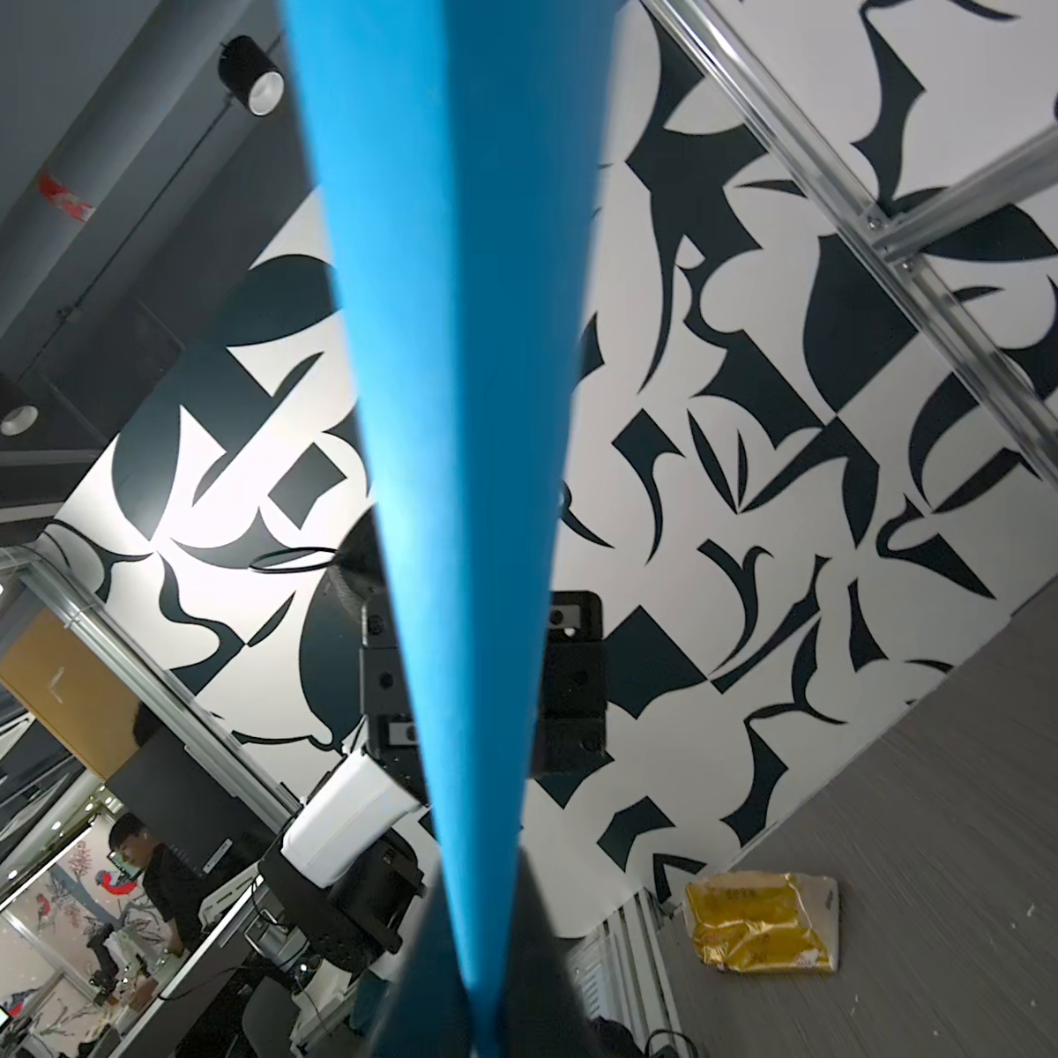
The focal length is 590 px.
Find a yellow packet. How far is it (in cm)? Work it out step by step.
Position in the image: (758, 916)
Edges: (687, 921), (838, 921)
Span in pixels = 838 - 687 = 151 px
Physical span: about 15.7 cm
Distance = focal length * physical span / span in pixels = 590 * 15.7 / 151 = 61.3 cm
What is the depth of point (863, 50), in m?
0.53
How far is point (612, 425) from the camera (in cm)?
73.1
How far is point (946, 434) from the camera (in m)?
0.71
